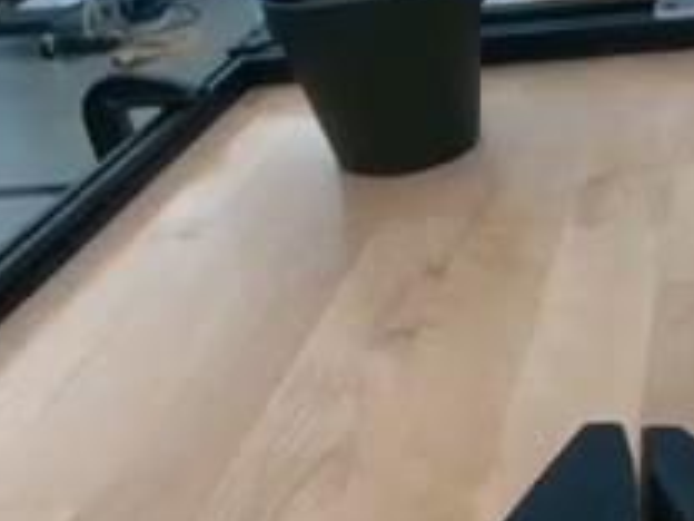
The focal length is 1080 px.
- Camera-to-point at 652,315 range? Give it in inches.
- 15.7 inches
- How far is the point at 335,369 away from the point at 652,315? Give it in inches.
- 4.9 inches
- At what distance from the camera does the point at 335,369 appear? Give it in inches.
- 16.7 inches
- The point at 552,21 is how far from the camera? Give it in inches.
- 27.8 inches
